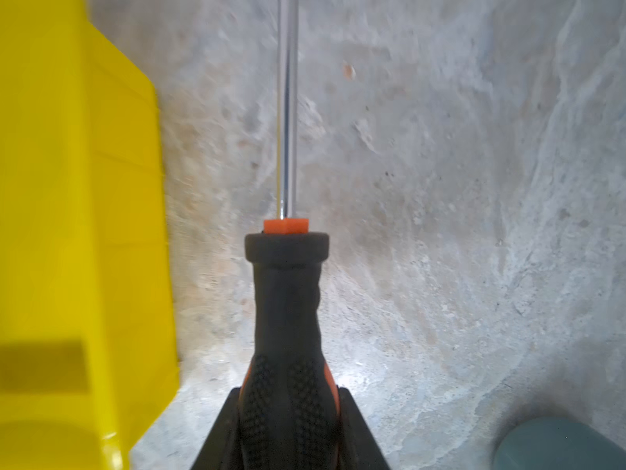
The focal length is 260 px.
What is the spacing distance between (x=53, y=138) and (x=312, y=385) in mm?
251

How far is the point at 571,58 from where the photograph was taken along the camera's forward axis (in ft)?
0.573

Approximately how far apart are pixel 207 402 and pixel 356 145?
21.2cm

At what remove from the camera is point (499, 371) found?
185mm

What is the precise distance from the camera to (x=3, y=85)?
185 mm

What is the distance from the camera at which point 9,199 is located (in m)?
0.191

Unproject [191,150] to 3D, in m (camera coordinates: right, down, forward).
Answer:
(-0.091, -0.058, 0.191)

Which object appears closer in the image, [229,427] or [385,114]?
[229,427]

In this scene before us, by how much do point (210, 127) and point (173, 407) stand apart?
20.5 cm

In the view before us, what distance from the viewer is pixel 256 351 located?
0.245 feet

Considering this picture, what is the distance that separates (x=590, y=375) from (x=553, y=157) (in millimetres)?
135

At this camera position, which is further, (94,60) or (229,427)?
(94,60)

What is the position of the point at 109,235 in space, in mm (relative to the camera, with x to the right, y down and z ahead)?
(-109, 0, 135)

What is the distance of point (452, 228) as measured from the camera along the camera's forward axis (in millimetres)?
183

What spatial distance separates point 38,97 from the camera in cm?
18.6

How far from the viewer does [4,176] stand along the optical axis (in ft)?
0.623

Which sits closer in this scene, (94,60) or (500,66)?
(94,60)

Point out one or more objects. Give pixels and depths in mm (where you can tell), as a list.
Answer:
- marble table (458, 203): 182 mm
- screwdriver (288, 309)
- bin (43, 203): 192 mm
- teal cup (563, 443): 161 mm
